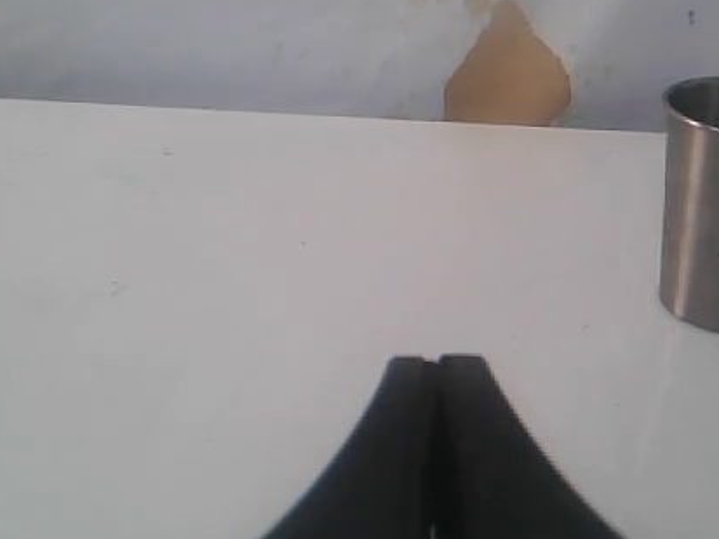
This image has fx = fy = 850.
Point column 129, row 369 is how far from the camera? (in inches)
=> around 18.0in
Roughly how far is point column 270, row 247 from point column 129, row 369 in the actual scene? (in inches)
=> around 5.4in
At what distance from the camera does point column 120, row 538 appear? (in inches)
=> around 14.4in
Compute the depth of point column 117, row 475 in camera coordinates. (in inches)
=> around 15.5in
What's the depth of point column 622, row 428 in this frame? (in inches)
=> around 16.0in
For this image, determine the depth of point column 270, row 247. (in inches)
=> around 22.2in
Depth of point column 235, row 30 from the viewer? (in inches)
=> around 31.3in
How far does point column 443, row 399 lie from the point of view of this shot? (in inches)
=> around 4.0in
